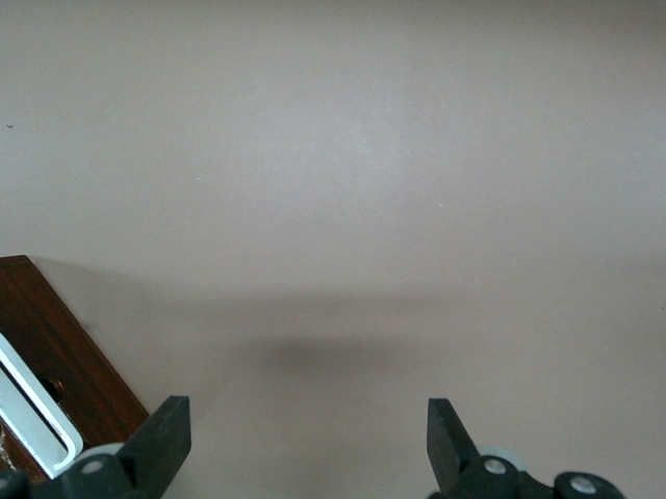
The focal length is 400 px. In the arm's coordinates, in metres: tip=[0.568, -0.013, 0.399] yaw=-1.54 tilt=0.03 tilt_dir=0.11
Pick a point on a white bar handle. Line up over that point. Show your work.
White bar handle: at (36, 417)
Going straight down, the gripper lands at: (326, 254)
Offset right in the picture ≈ -0.300 m
Offset up in the picture ≈ -0.148 m
Picture right, in the arm's axes = (cos(yaw), sin(yaw)) = (cos(-1.54), sin(-1.54)) = (0.031, -1.000)
Picture up, in the arm's axes = (-sin(yaw), cos(yaw)) = (1.000, 0.031)
Move = offset right × picture right + offset up × picture up = -0.300 × (0.031, -1.000) + (-0.148) × (1.000, 0.031) = (-0.157, 0.295) m
New position = tip + move = (0.568, -0.013) + (-0.157, 0.295) = (0.411, 0.282) m
Length of the move = √((-0.157)² + 0.295²) = 0.334 m
Lined up before the move (within 0.02 m)? 0.334 ≥ 0.02, so no
